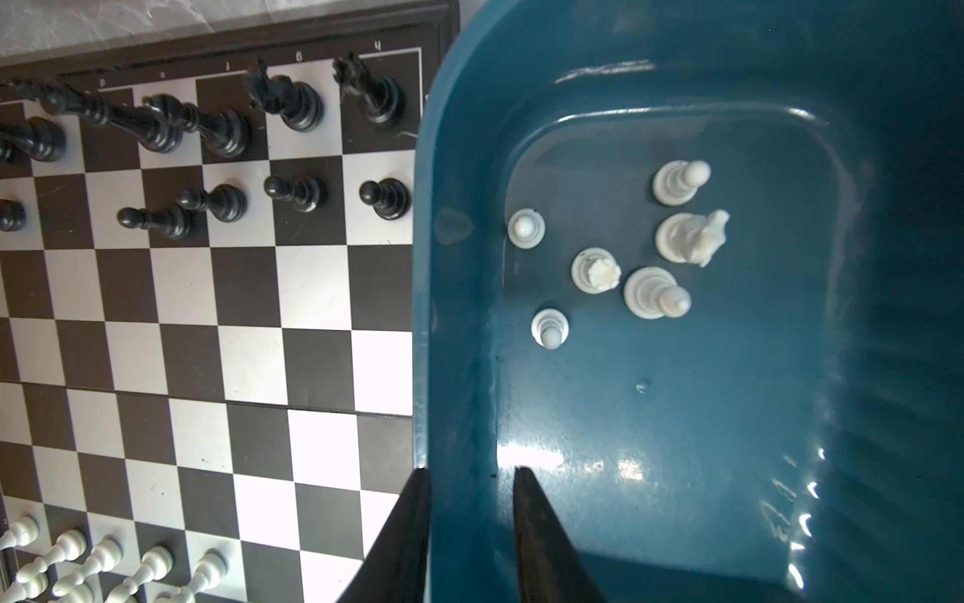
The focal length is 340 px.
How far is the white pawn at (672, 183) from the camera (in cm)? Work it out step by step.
Physical size ≈ 2.1 cm
Endpoints: (652, 183), (706, 183)
Size in the image = 706 − 652 = 54 px
Distance = focal length × physical size ÷ size in the image = 340 × 2.1 ÷ 54 = 13.2 cm
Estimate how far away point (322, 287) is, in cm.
15.2
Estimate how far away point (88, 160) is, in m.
0.169
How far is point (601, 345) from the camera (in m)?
0.149
